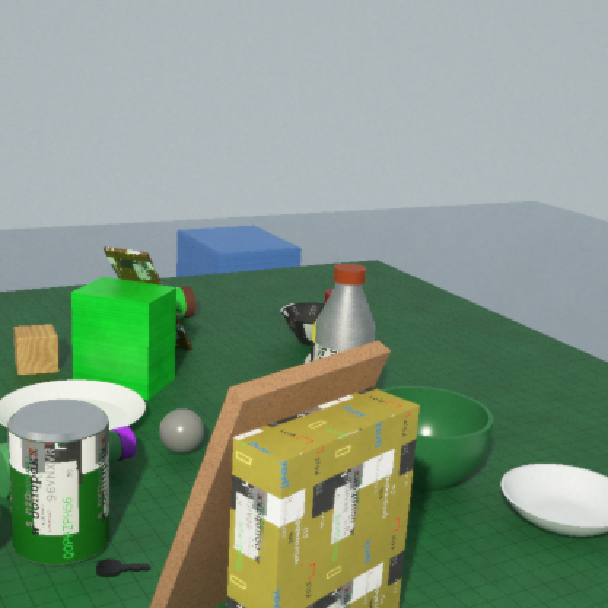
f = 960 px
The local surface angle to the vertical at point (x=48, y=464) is 0°.
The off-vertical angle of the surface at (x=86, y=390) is 51°.
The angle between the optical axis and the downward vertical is 73°.
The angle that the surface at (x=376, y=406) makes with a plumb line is 90°.
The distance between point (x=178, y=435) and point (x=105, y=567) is 0.20 metres.
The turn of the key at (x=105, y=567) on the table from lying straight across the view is 6°.
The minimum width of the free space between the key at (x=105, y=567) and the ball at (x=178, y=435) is 0.18 metres.
